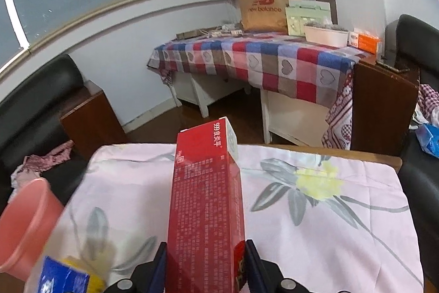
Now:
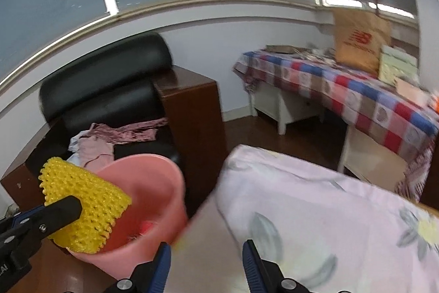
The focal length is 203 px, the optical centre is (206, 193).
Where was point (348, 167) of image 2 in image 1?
[274, 132]
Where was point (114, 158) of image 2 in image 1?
hidden
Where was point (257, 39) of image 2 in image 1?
[167, 31]
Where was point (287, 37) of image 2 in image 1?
[198, 21]
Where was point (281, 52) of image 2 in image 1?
[189, 38]
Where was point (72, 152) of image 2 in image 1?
[13, 188]
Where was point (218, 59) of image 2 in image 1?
[130, 61]
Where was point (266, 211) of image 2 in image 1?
[102, 204]
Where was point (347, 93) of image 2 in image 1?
[247, 57]
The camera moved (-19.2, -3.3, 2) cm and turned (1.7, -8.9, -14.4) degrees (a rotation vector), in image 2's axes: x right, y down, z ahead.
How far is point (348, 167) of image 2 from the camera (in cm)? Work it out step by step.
In image 1: (274, 132)
Lens distortion: too large to triangulate
Estimated depth ≈ 82.4 cm
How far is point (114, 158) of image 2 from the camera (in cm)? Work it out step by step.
In image 1: hidden, so can't triangulate
Estimated depth ≈ 68.4 cm
